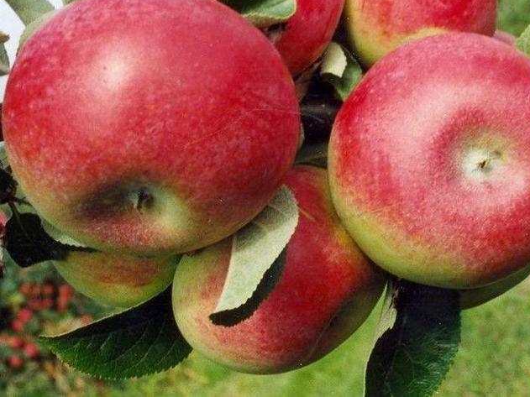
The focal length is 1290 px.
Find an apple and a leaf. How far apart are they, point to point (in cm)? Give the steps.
Apple: at (454, 161), depth ≈ 38.3 cm
Leaf: at (125, 342), depth ≈ 42.4 cm
Difference in the image plane ≈ 12.0 cm
Depth difference = 42.4 − 38.3 = 4.1 cm
Total distance = √(difference in the image plane² + depth difference²) = √(12.0² + 4.1²) = 12.7 cm
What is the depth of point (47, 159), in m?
0.35
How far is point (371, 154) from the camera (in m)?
0.38
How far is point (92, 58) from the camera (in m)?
0.35
